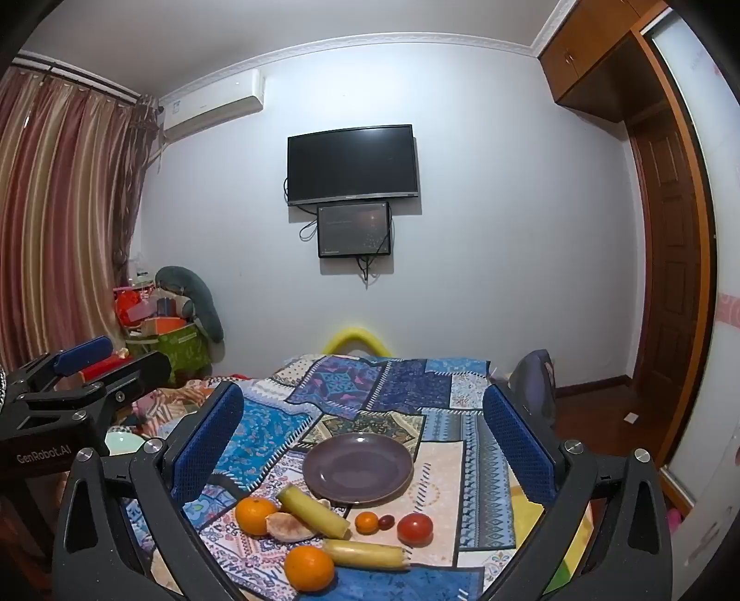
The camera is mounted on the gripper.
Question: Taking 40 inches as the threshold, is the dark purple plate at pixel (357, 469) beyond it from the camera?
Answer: No

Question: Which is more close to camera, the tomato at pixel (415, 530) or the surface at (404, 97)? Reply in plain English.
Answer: Between the surface at (404, 97) and the tomato at pixel (415, 530), the nearer to the camera turns out to be the tomato at pixel (415, 530).

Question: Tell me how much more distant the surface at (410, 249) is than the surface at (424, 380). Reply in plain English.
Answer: Relative to the camera, the surface at (410, 249) is deeper than the surface at (424, 380) by 29.8 inches.

